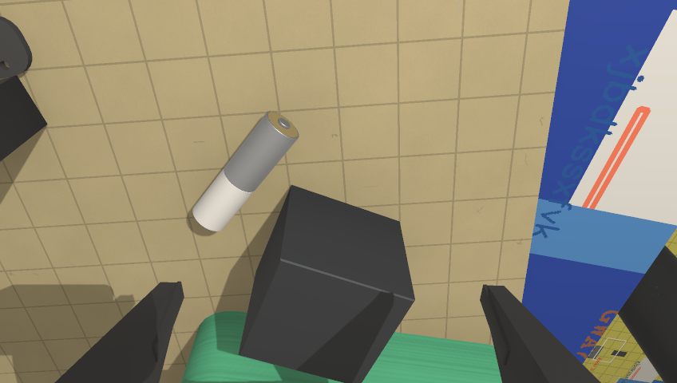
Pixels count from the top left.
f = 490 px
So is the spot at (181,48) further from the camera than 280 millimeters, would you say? No
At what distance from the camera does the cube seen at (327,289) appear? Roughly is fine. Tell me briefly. 207 millimeters from the camera.
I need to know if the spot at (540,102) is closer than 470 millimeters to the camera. Yes
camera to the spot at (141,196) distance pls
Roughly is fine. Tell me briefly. Roughly 254 millimeters.
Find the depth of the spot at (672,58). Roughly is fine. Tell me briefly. Maybe 220 millimeters.
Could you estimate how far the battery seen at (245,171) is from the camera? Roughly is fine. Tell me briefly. I'd estimate 226 millimeters.
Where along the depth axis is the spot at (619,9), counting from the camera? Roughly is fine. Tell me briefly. Roughly 209 millimeters.
